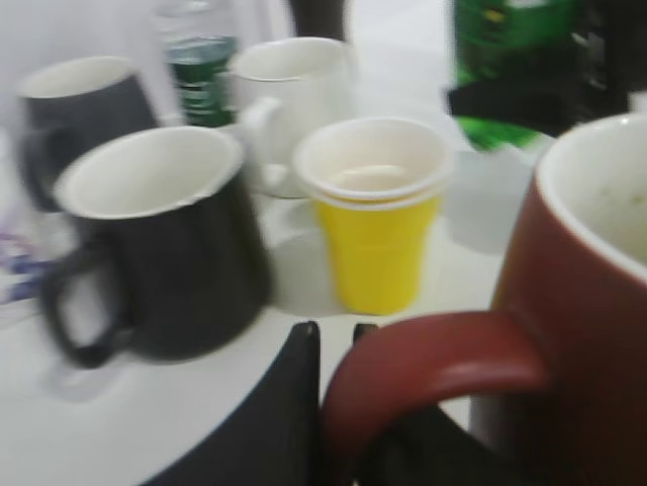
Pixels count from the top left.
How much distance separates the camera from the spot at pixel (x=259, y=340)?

I'd estimate 9.9in.

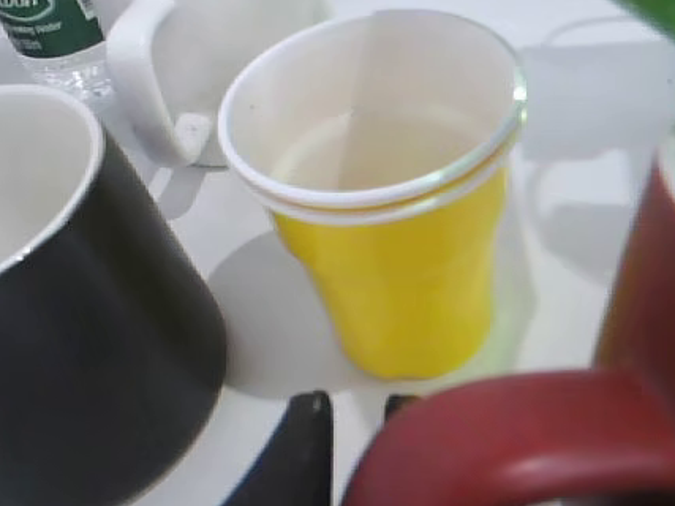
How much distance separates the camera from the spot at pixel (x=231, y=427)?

I'd estimate 8.8in.

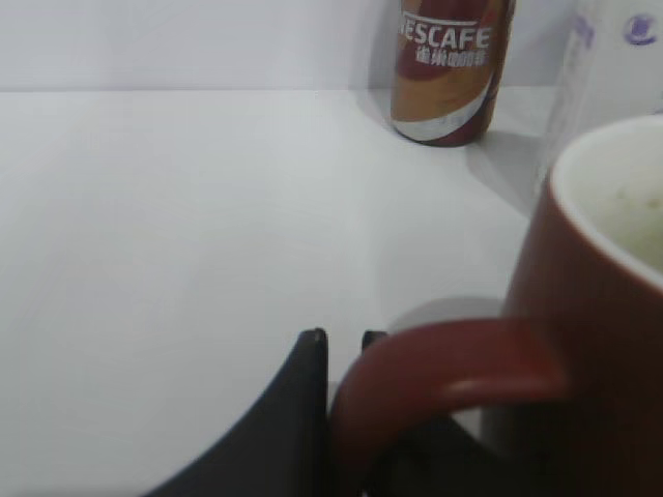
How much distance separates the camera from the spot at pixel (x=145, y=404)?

I'd estimate 5.7in.

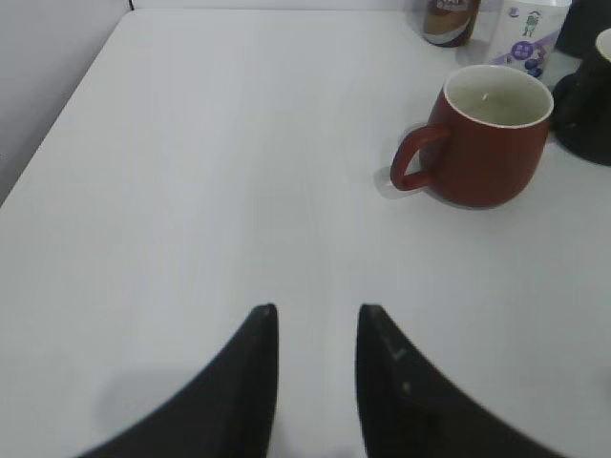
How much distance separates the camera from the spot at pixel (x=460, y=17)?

I'd estimate 20.3in.

